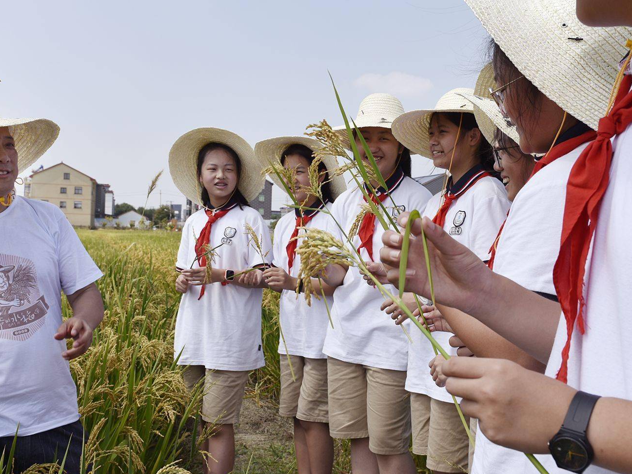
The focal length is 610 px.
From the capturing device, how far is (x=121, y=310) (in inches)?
164

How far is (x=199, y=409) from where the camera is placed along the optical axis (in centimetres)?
342

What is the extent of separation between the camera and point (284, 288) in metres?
3.57

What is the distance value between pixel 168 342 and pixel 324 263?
12.2 feet

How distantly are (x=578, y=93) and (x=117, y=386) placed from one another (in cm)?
238

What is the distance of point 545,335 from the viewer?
124 centimetres

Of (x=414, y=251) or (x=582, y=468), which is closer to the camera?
(x=582, y=468)

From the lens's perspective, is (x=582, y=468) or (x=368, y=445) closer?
(x=582, y=468)

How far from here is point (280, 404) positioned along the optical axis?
399 cm

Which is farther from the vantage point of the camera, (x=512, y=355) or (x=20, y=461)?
(x=20, y=461)

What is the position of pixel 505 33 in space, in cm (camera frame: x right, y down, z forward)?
(43, -47, 142)

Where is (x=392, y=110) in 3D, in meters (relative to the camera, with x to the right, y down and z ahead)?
(0.46, -0.76, 3.70)

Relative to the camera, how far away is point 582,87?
134 centimetres

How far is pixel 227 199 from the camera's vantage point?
3998 mm

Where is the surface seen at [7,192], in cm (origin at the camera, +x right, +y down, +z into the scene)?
(-127, -18, 241)

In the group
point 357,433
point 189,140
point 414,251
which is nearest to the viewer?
point 414,251

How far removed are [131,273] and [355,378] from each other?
4.54m

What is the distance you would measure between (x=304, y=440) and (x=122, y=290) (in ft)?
8.67

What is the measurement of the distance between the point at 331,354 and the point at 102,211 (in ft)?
191

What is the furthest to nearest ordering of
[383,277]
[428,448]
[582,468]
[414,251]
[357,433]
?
1. [357,433]
2. [428,448]
3. [383,277]
4. [414,251]
5. [582,468]

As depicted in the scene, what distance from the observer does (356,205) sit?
353 centimetres

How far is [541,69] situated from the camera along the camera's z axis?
4.50 ft

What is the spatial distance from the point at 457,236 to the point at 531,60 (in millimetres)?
1444
